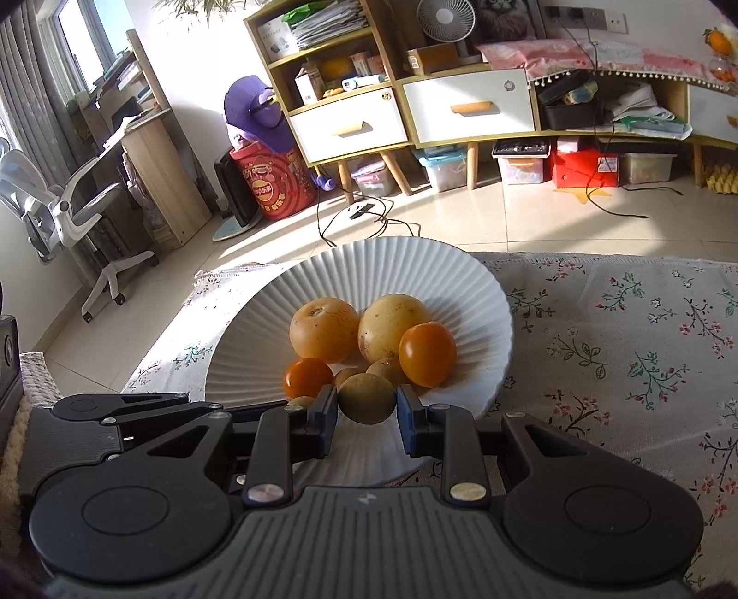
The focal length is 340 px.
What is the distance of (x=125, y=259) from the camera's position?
151.5 cm

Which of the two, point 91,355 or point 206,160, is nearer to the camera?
point 91,355

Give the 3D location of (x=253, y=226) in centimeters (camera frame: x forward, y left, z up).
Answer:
(138.2, 47.7, 37.0)

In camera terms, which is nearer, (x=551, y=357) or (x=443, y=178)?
(x=551, y=357)

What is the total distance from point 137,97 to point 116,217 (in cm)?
71.0

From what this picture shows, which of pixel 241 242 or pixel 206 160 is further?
pixel 206 160

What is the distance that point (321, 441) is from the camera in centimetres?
9.6

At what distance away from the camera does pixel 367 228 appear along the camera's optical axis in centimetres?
104.6

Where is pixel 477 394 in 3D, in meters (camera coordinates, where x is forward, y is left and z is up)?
(0.160, -0.055, -0.040)

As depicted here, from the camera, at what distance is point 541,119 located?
2.553ft

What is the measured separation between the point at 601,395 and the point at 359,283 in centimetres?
19.7

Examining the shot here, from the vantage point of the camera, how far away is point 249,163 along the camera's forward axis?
118.0 centimetres

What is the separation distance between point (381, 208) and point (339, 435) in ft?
3.33

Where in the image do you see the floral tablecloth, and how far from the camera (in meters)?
(623,350), 0.177 meters

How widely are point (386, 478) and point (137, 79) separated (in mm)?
2106

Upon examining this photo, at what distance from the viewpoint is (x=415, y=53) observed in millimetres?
737

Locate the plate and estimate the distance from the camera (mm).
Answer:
[258,341], 258 mm

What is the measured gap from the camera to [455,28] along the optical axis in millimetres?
723

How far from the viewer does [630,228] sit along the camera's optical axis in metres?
0.68
